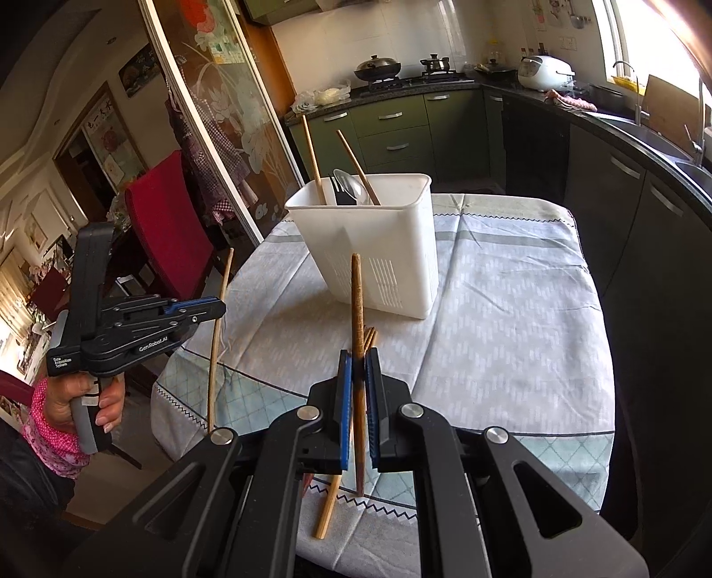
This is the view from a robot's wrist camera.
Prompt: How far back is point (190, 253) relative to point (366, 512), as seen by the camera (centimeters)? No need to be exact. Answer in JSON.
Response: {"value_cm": 91}

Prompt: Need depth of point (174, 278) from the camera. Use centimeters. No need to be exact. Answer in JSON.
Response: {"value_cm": 97}

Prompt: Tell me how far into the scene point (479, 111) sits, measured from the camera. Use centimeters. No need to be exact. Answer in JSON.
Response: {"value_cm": 131}

